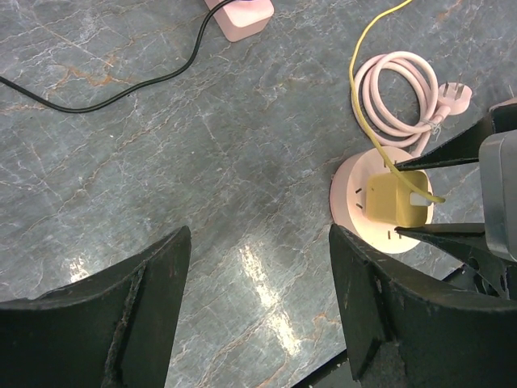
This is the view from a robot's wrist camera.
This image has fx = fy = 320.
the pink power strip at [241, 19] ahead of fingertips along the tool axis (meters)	0.199
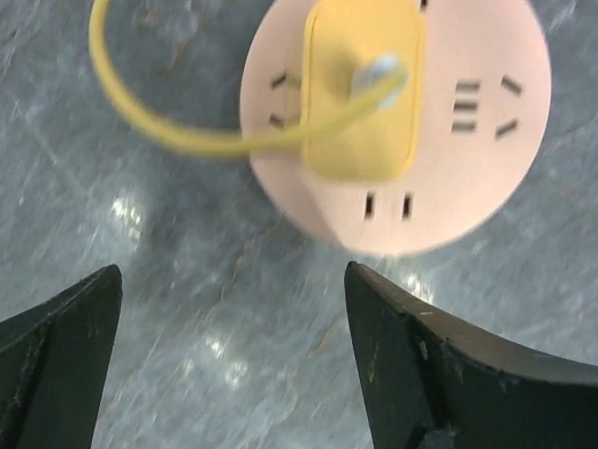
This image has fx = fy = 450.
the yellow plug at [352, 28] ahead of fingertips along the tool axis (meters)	0.013
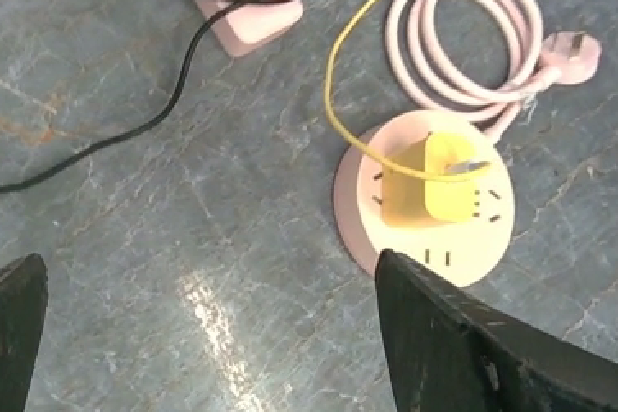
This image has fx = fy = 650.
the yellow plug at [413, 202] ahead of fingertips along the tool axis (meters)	0.110
